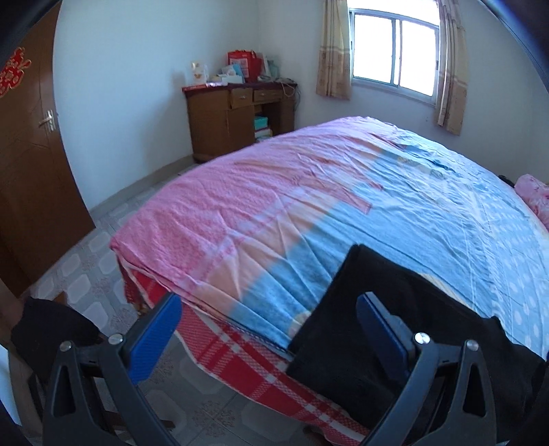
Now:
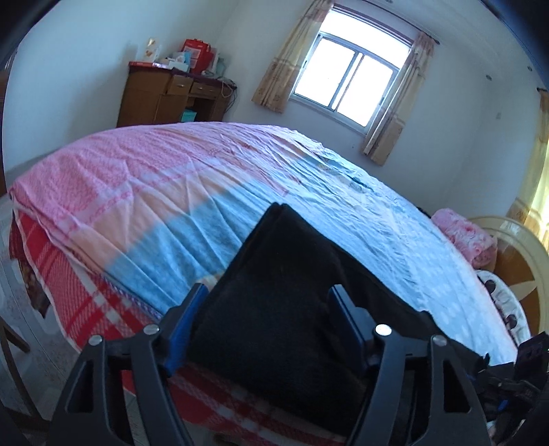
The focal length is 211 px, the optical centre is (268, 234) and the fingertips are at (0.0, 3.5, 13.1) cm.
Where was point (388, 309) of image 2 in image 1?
[451, 322]
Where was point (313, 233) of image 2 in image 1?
[387, 266]
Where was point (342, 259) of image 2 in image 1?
[413, 283]
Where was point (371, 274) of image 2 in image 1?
[439, 292]
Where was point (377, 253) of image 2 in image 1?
[457, 254]
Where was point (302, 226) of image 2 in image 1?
[377, 264]
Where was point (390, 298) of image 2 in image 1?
[455, 312]
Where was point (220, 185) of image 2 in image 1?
[308, 220]
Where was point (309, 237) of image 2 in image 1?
[384, 272]
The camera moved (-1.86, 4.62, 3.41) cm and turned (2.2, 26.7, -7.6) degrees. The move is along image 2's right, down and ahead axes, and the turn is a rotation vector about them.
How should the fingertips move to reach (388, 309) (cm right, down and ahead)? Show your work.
Match in image 1: (451, 322)
Lens distortion: too large to triangulate
Estimated depth ≈ 16.3 cm
Right of the camera ≈ 11.1 cm
Down from the camera ≈ 6.9 cm
From the fingertips = (right, down, depth) − fingertips = (11.1, 6.9, 16.3) − (0.0, 3.5, 13.1) = (11.1, 3.4, 3.2) cm
Would closing now pinch that exact spot? no
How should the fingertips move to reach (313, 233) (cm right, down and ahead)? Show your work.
Match in image 1: (387, 266)
Lens distortion: too large to triangulate
Estimated depth ≈ 16.0 cm
Right of the camera = (x − centre x) × depth / focal length = (313 − 268) × 16.0 / 211 = 3.4 cm
Down from the camera = (y − centre y) × depth / focal length = (233 − 234) × 16.0 / 211 = -0.1 cm
From the fingertips = (right, down, depth) − fingertips = (3.4, -0.1, 16.0) − (0.0, 3.5, 13.1) = (3.4, -3.6, 2.9) cm
Would closing now pinch that exact spot? no
